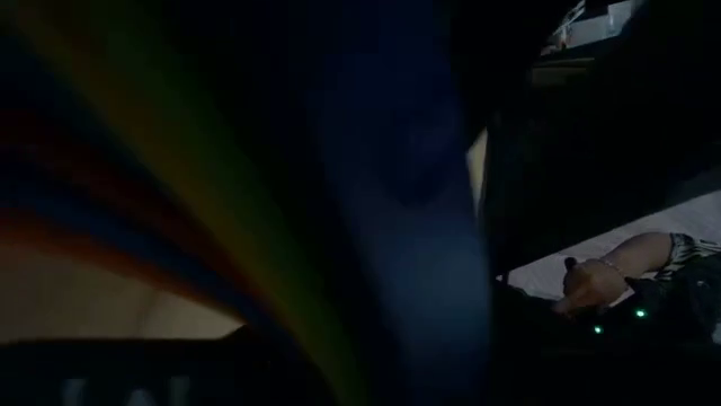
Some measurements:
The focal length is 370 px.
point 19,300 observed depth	2.8 in
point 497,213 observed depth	3.2 in
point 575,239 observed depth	2.7 in
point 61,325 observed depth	3.0 in
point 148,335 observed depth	3.7 in
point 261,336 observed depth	2.4 in
